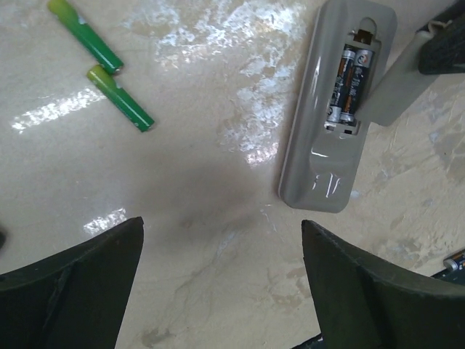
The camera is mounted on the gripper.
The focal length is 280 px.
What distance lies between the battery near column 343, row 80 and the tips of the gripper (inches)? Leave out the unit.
4.4
